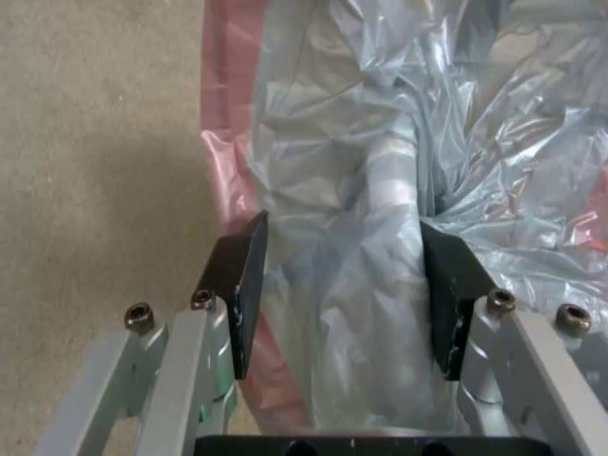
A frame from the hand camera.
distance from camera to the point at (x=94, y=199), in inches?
12.4 in

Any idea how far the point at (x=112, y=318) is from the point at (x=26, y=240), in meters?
0.092 m

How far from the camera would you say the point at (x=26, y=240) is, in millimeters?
286 mm

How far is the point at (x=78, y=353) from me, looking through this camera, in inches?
11.1 in

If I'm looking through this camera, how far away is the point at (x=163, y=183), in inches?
13.5 in

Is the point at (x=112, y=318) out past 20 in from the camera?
no

